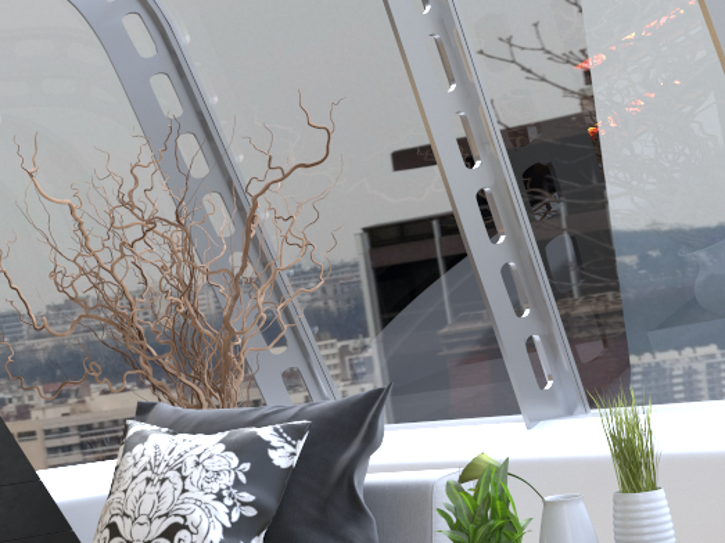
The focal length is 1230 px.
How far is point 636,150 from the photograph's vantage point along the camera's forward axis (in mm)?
4285

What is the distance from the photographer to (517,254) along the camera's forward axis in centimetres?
472

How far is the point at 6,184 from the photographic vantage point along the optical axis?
534 cm

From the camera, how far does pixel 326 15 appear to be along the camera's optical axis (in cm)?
502

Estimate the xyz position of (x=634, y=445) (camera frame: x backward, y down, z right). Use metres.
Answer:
(-2.72, 0.38, 0.60)

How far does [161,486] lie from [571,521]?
45.8 inches

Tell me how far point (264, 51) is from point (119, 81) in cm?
74

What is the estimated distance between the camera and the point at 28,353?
529cm

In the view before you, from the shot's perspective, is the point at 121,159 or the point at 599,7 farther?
the point at 121,159

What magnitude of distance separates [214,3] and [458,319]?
5.78ft

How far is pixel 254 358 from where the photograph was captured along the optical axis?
5.69 meters

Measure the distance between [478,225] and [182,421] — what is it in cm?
143

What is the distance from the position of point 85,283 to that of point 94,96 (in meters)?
0.85

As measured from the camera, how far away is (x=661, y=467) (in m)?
3.95

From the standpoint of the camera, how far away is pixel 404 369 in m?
5.40

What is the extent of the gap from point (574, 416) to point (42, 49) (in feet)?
9.29

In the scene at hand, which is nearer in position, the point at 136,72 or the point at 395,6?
the point at 395,6

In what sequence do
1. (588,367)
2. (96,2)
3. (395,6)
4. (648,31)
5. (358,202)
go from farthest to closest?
(96,2)
(358,202)
(588,367)
(395,6)
(648,31)

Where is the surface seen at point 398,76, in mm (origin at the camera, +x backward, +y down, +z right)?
(-4877, -763, 140)

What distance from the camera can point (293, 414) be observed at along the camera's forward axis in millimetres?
3534

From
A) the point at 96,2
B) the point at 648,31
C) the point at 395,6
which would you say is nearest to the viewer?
the point at 648,31

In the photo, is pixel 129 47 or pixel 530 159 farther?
pixel 129 47

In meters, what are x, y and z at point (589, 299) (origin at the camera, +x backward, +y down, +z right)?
(-4.62, 0.11, 0.84)
